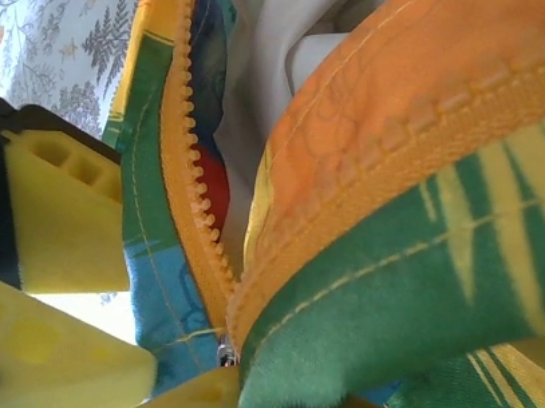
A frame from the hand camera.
Report the depth value at the surface at column 111, row 197. -> 15.0 cm
Which of the surface at column 71, row 229 and the surface at column 520, row 262 is the camera farther from? -> the surface at column 71, row 229
The surface at column 177, row 158 is it farther from camera than the surface at column 431, row 171? -> yep
How far does the camera sit from the surface at column 481, row 377? -> 13.1 cm
Could you tell me how far apart the surface at column 520, row 262 and the surface at column 71, row 229 really are? -> 13.0 cm
